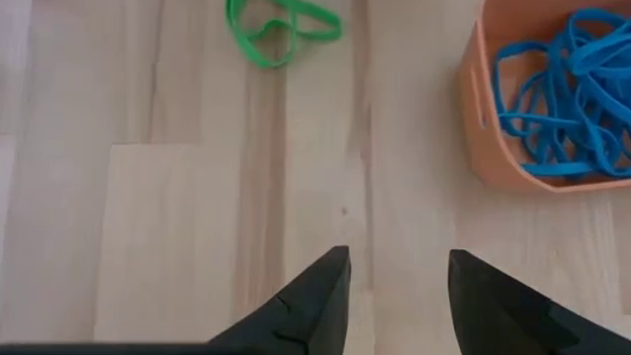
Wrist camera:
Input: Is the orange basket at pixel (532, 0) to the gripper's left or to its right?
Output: Right, no doubt.
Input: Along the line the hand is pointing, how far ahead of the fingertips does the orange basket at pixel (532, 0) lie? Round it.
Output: Looks like 5 in.
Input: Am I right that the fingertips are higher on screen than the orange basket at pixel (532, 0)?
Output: No.
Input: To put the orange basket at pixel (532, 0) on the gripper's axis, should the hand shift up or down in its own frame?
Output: Move up.
